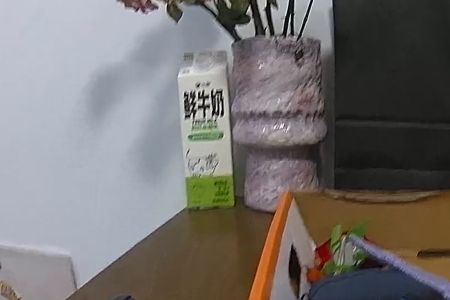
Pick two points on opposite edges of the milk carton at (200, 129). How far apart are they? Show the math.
True size ~ 7.2 cm
Edges: (181, 130), (230, 128)
Size in pixels = sqrt((230 - 181)**2 + (130 - 128)**2) = 49 px
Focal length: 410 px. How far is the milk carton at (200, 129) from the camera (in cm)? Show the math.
Distance = focal length * true size / size in pixels = 410 * 7.2 / 49 = 60.2 cm
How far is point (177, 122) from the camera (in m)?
0.699
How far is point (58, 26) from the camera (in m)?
0.702
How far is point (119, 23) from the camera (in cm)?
67.4
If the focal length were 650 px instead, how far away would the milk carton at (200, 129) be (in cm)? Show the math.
Distance = focal length * true size / size in pixels = 650 * 7.2 / 49 = 95.5 cm
